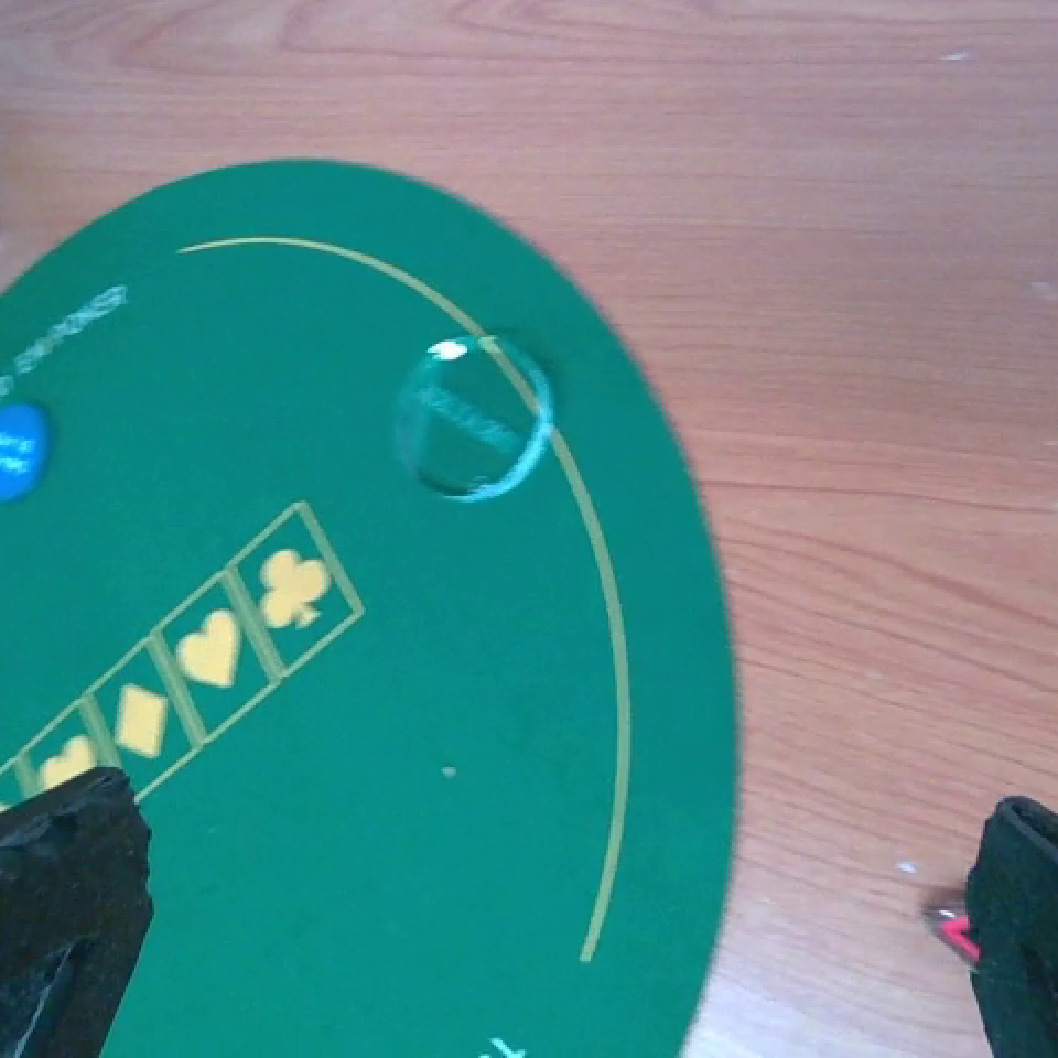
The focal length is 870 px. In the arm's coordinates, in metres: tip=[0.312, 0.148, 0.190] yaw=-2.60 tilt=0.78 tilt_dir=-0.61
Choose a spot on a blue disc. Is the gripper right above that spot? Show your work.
Blue disc: at (14, 450)
Where the gripper would land: (797, 752)
Offset right in the image ≈ -0.352 m
Offset up in the image ≈ 0.136 m
Image right, in the arm's axes = (cos(yaw), sin(yaw)) = (cos(-2.60), sin(-2.60)) = (-0.857, -0.516)
Image up, in the arm's axes = (-sin(yaw), cos(yaw)) = (0.516, -0.857)
Move = offset right × image right + offset up × image up = -0.352 × (-0.857, -0.516) + 0.136 × (0.516, -0.857) = (0.372, 0.065) m
Target = tip + move = (0.312, 0.148) + (0.372, 0.065) = (0.684, 0.213) m
Length of the move = √(0.372² + 0.065²) = 0.378 m
Lined up (within 0.02 m)? 0.378 ≥ 0.02, so no
